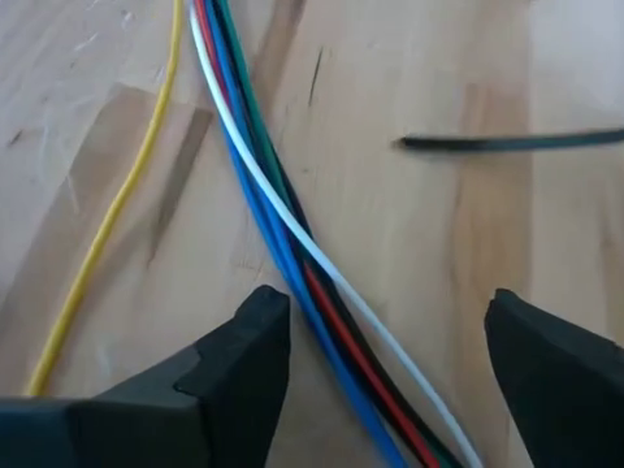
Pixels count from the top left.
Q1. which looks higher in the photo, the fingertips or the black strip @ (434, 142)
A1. the black strip @ (434, 142)

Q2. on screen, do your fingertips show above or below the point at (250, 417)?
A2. above

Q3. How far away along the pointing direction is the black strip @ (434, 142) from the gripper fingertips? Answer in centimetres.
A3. 3.7 centimetres

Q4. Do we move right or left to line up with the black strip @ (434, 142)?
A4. right

